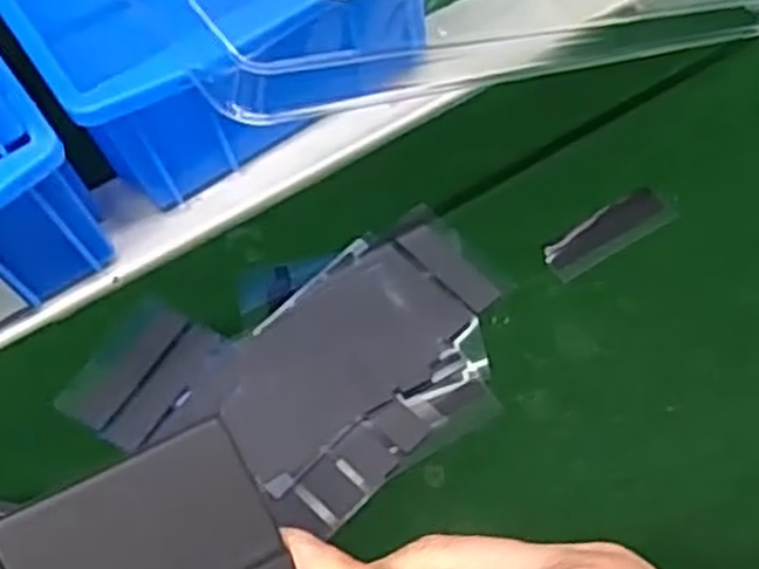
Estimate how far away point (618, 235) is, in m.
0.32
